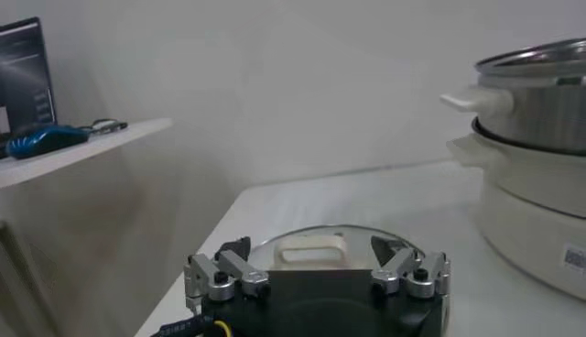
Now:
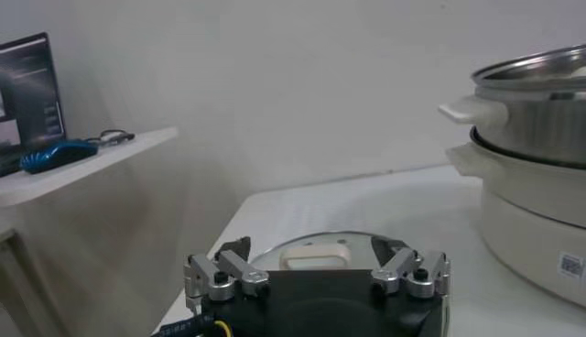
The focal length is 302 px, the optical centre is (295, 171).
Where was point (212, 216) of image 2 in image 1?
[207, 209]
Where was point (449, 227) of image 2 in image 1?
[447, 221]
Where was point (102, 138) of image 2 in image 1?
[94, 127]
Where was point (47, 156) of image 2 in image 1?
[34, 141]
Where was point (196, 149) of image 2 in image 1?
[191, 141]
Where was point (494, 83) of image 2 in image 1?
[499, 70]
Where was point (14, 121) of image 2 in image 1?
[3, 108]
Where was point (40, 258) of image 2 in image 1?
[31, 250]
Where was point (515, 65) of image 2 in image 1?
[520, 56]
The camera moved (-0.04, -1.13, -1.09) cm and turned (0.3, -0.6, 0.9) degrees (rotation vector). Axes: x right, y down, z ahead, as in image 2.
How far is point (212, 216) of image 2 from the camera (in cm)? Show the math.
Match in image 1: (207, 209)
Lens distortion: small
With the camera's turn undone = (207, 209) rotated by (-0.3, 0.6, -0.9) degrees = (211, 212)
Shift in y = 212 - 216 = -4 px, too small to triangulate
Depth by eye ≈ 80.8 cm
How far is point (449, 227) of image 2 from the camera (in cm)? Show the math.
Match in image 1: (447, 221)
Lens distortion: small
With the camera's turn undone = (447, 221) rotated by (-0.3, 0.6, -0.9) degrees = (452, 220)
Shift in y = 220 - 227 = -7 px, too small to triangulate
Depth by eye ≈ 45.4 cm
